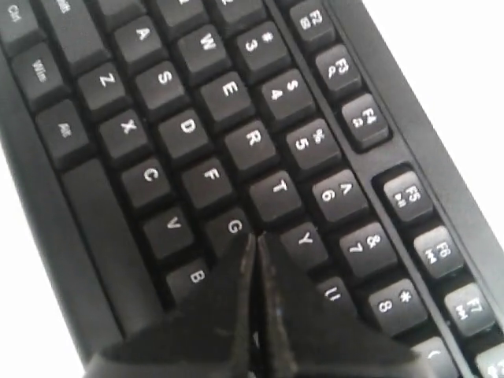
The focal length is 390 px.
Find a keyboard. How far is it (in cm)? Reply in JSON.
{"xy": [172, 127], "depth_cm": 13.5}
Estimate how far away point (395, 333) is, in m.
0.121
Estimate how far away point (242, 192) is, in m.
0.133
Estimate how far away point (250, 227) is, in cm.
13.0
